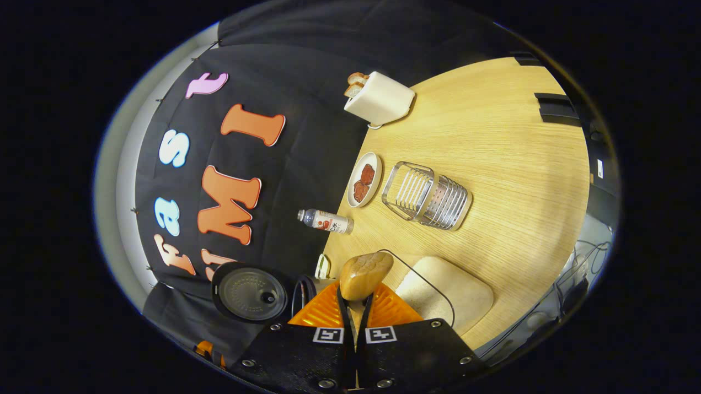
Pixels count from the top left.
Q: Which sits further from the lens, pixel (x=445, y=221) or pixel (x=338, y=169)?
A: pixel (x=338, y=169)
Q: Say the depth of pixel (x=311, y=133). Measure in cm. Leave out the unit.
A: 72.5
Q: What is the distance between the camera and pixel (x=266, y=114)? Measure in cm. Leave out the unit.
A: 63.8
